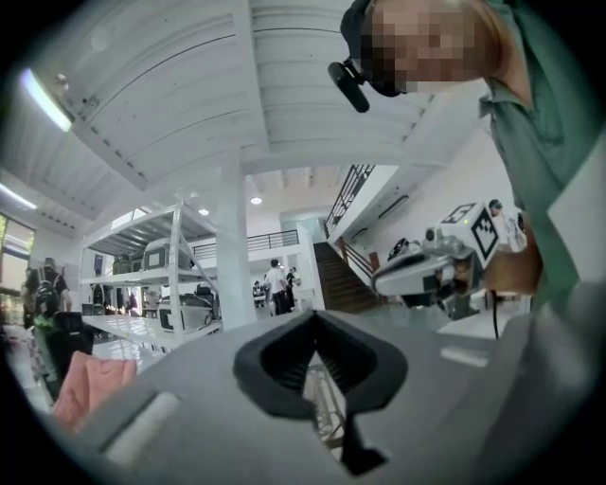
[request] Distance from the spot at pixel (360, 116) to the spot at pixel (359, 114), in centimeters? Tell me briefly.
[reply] Approximately 4 cm.
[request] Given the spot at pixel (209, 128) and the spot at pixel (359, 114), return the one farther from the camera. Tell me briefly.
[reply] Probably the spot at pixel (359, 114).
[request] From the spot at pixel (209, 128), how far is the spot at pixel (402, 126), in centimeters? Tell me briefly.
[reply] I get 239 cm.
